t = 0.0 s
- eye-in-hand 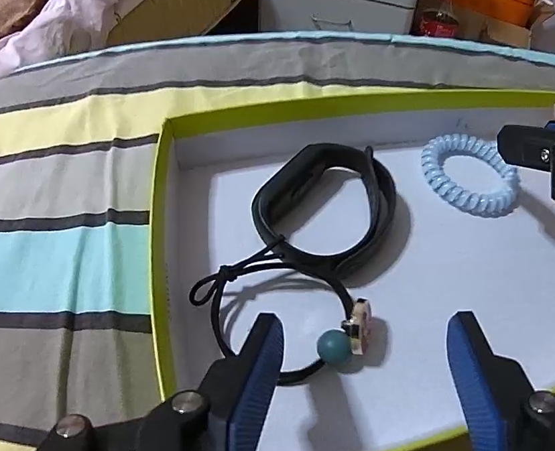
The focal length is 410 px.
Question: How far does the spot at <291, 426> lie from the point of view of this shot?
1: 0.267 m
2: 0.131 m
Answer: 2

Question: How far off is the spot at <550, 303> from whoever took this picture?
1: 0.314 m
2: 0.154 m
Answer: 2

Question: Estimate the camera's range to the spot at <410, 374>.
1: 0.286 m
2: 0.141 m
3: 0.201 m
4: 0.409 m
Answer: 2

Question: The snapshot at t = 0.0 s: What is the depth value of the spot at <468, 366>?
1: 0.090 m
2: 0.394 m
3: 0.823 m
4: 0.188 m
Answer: 1

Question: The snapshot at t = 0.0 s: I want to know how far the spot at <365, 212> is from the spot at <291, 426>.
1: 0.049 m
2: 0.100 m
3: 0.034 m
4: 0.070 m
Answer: 2

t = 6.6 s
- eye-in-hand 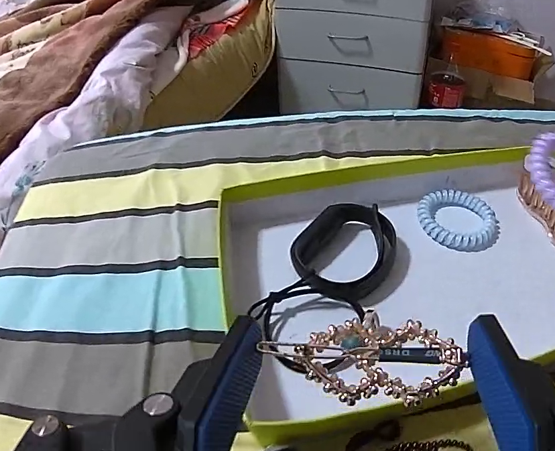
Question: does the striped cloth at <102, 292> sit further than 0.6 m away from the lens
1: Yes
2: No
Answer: 2

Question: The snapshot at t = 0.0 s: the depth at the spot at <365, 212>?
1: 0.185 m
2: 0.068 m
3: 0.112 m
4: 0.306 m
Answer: 1

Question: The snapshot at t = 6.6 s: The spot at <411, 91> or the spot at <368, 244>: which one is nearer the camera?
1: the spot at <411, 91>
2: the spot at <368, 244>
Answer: 2

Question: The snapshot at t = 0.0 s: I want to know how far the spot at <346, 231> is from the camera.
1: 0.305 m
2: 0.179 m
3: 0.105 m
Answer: 2

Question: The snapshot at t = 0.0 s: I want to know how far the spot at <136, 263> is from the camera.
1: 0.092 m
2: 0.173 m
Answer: 2

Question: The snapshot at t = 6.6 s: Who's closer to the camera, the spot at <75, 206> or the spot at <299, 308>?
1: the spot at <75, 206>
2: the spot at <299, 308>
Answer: 2

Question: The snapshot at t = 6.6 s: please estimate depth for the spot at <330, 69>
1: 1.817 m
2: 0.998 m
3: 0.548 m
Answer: 2

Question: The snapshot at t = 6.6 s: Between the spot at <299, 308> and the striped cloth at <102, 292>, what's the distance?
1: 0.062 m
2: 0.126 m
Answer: 2

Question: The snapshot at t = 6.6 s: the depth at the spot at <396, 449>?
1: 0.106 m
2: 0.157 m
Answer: 2

